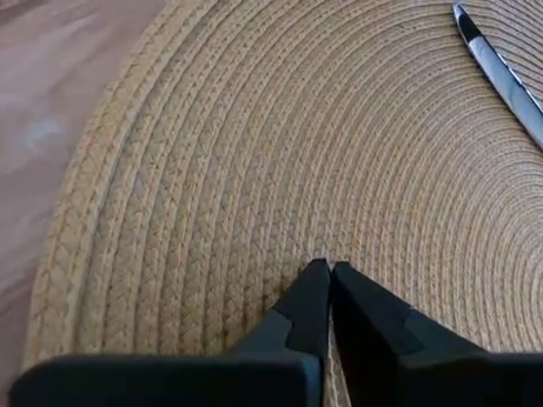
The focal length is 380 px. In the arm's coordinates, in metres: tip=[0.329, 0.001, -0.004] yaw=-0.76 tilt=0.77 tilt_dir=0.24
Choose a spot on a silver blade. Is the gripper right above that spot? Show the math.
Silver blade: at (531, 112)
Going straight down, the gripper lands at: (333, 282)
Offset right in the picture ≈ 0.103 m
Offset up in the picture ≈ 0.079 m
Picture right, in the arm's axes = (cos(yaw), sin(yaw)) = (cos(-0.76), sin(-0.76)) = (0.725, -0.689)
Picture up, in the arm's axes = (-sin(yaw), cos(yaw)) = (0.689, 0.725)
Move = offset right × picture right + offset up × picture up = 0.103 × (0.725, -0.689) + 0.079 × (0.689, 0.725) = (0.129, -0.014) m
Goal = tip + move = (0.329, 0.001) + (0.129, -0.014) = (0.458, -0.013) m
Distance to move = √(0.129² + (-0.014)²) = 0.130 m
Lined up (within 0.02 m)? 0.130 ≥ 0.02, so no
